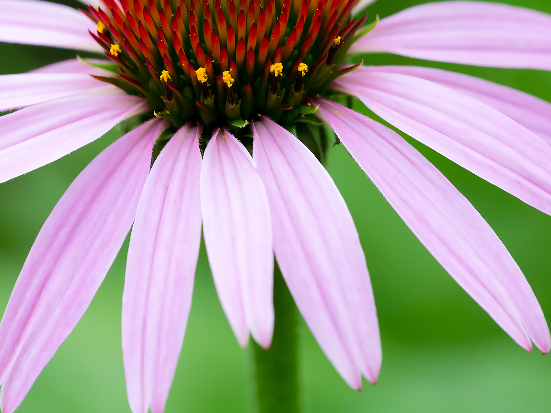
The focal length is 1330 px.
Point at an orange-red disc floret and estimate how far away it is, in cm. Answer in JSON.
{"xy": [227, 19], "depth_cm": 15.9}
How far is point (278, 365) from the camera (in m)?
0.148
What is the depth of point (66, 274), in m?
0.142
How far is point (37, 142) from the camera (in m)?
0.151
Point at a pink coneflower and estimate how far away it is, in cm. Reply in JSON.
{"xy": [246, 95], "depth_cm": 15.5}
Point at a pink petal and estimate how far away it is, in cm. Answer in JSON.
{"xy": [67, 264], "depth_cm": 14.2}
